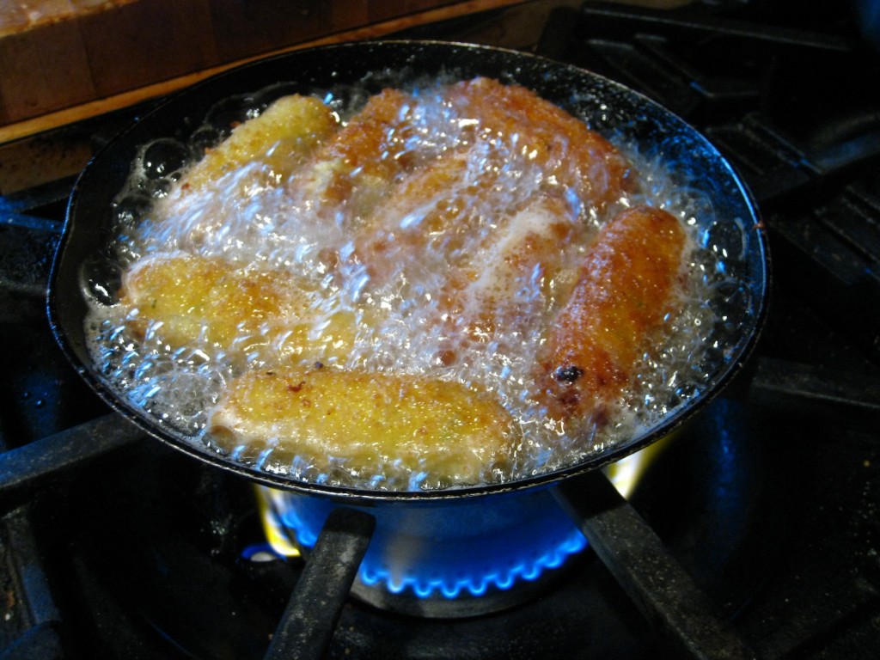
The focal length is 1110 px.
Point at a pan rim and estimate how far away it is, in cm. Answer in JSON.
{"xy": [395, 493], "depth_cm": 32.4}
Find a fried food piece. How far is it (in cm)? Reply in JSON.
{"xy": [367, 424], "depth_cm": 35.4}
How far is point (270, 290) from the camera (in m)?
0.396
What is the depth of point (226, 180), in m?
0.428
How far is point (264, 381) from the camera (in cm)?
36.5
